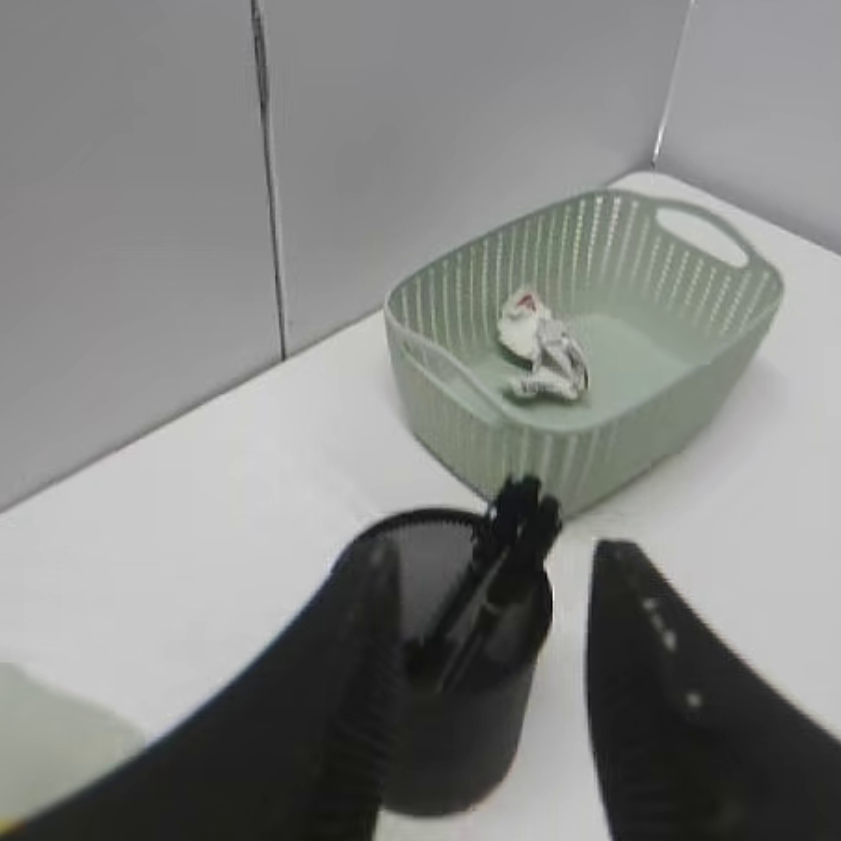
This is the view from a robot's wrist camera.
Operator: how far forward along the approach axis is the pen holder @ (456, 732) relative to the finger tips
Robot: Moving straight along its axis, the tool tip reaches the level of the pen holder @ (456, 732) after 144 mm.
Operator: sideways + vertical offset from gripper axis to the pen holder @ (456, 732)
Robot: The in-plane displacement from the gripper axis to the pen holder @ (456, 732) amounts to 9 mm to the left and 151 mm down.
